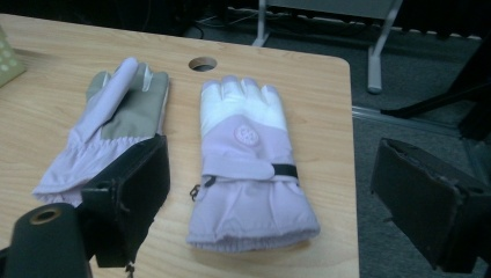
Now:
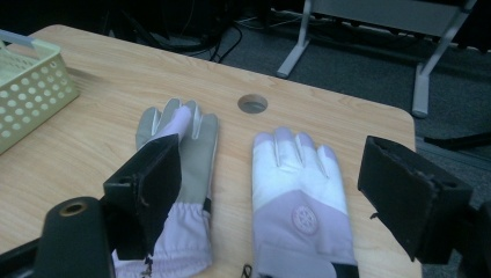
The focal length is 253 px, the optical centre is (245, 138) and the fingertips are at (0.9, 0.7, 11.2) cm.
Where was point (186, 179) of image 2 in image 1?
[135, 120]
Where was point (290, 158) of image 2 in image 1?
[233, 92]
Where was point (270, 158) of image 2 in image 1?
[215, 95]
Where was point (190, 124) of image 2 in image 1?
[140, 78]
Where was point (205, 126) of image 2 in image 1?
[155, 81]
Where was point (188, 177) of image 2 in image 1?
[137, 118]
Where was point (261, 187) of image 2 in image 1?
[207, 117]
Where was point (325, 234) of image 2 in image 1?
[267, 146]
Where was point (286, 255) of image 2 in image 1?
[229, 161]
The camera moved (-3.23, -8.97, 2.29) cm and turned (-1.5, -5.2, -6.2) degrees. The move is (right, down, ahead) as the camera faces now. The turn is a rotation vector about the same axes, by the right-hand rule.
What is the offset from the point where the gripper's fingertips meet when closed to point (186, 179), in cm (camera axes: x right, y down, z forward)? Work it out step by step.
In image 1: (135, 120)
Lens distortion: small
Corrected for the turn = (135, 120) rotated by (1.5, 5.2, 6.2) degrees = (164, 104)
Disparity in y = 104 - 179 = -75 px
Pixels from centre = 104 - 138 = -34 px
Depth = (focal length * move down - pixels from centre * move ahead) / disparity = (253 * (-8.97) - (-34) * 2.29) / (-75) = (-2269.41 - (-77.86)) / (-75) = -2191.55 / (-75) = 29.2 cm
Right of the camera = (x - centre x) * depth / focal length = (186 - 245) * 29.2 / 253 = -6.8 cm
Down from the camera = (y - centre y) * depth / focal length = (179 - 138) * 29.2 / 253 = 4.7 cm
From the fingertips = (right, down, depth) - fingertips = (-6.8, 4.7, 29.2) - (0.9, 0.7, 11.2) = (-7.7, 4.0, 18.0) cm
Would closing now pinch that exact spot? no
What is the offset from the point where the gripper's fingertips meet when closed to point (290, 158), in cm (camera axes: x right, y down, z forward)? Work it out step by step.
In image 1: (233, 92)
Lens distortion: small
Corrected for the turn = (233, 92) rotated by (1.5, 5.2, 6.2) degrees = (261, 85)
Disparity in y = 85 - 158 = -73 px
Pixels from centre = 85 - 138 = -53 px
Depth = (focal length * move down - pixels from centre * move ahead) / disparity = (253 * (-8.97) - (-53) * 2.29) / (-73) = (-2269.41 - (-121.37)) / (-73) = -2148.04 / (-73) = 29.4 cm
Right of the camera = (x - centre x) * depth / focal length = (290 - 245) * 29.4 / 253 = 5.2 cm
Down from the camera = (y - centre y) * depth / focal length = (158 - 138) * 29.4 / 253 = 2.3 cm
From the fingertips = (right, down, depth) - fingertips = (5.2, 2.3, 29.4) - (0.9, 0.7, 11.2) = (4.3, 1.6, 18.2) cm
Would closing now pinch that exact spot? no
